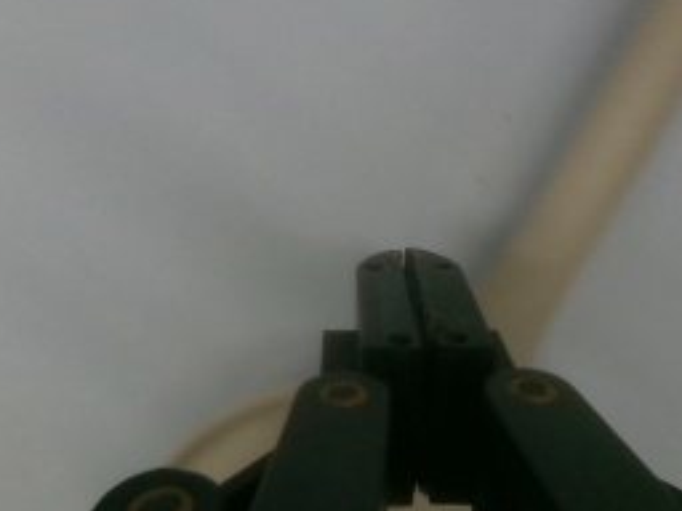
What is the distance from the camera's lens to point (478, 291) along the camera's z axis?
4.33 inches

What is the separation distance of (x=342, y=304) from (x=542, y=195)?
4.8cm

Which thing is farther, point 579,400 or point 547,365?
point 547,365

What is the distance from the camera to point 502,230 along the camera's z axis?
0.397ft

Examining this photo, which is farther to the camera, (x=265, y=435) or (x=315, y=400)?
(x=265, y=435)

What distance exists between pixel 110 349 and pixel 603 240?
112mm

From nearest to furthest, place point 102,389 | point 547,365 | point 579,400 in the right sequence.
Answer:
point 579,400 → point 547,365 → point 102,389

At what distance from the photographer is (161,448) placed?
138 mm

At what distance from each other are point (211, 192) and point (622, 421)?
10.1 centimetres

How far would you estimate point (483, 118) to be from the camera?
119 mm

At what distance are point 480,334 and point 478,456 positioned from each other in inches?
0.64

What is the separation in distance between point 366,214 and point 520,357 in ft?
0.142

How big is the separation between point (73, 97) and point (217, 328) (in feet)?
0.199

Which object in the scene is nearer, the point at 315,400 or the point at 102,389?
the point at 315,400

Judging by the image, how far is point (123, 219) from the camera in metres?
0.131

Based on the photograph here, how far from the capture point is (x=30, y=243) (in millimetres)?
135

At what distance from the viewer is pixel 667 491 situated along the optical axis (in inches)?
2.15

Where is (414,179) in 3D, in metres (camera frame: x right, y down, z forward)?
(0.016, -0.016, 0.122)

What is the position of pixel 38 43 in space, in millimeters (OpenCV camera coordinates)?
(-67, -47, 128)

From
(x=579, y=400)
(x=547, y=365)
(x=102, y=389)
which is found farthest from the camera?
(x=102, y=389)

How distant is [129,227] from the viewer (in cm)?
13.1

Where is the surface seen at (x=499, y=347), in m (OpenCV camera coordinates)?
(0.023, 0.014, 0.085)

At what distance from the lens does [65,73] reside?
0.128m
